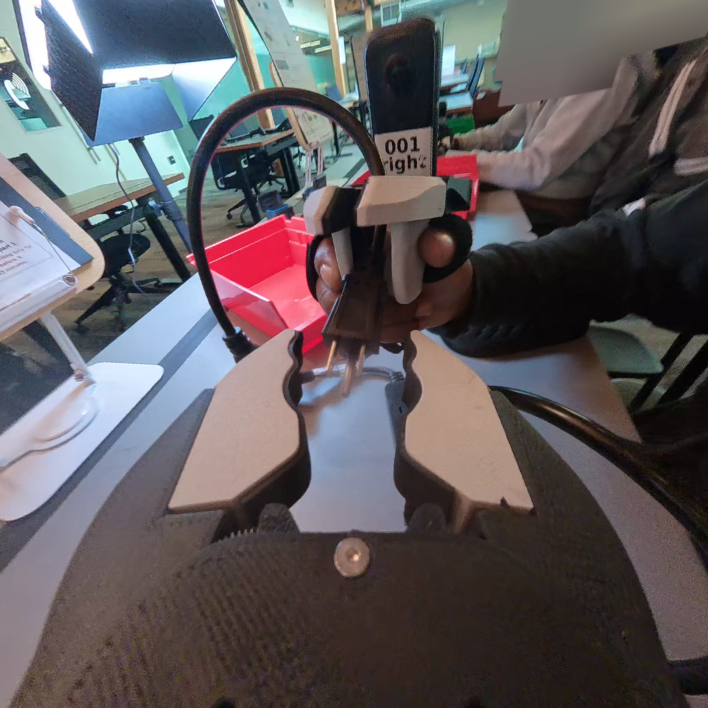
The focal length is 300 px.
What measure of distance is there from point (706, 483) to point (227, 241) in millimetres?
672

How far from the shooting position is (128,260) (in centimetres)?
194.5

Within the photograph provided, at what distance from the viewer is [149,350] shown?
1.670 ft

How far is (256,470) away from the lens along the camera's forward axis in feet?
0.222

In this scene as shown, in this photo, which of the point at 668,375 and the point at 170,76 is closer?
the point at 170,76

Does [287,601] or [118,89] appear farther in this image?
[118,89]

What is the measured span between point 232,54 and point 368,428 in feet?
1.746

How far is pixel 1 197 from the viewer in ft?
1.085

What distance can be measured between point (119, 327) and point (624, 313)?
2.487 m

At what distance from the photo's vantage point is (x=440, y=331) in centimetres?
29.0

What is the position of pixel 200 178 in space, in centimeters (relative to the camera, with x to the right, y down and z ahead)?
(-7.4, -8.5, 14.3)

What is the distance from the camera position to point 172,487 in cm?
6.4

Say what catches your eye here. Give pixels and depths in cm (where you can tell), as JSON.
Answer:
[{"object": "black plug", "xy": [352, 316], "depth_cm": 12.9}, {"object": "black cord", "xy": [199, 184]}, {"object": "grey table", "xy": [344, 460], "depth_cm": 30.1}, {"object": "red bin", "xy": [268, 276], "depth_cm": 63.5}]

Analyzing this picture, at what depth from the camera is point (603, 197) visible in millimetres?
839

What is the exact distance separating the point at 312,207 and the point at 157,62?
17.26 inches

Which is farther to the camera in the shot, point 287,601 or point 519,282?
point 519,282

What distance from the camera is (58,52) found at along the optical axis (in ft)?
1.198

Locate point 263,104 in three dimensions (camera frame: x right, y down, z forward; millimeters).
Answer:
(-43, -120, 143)
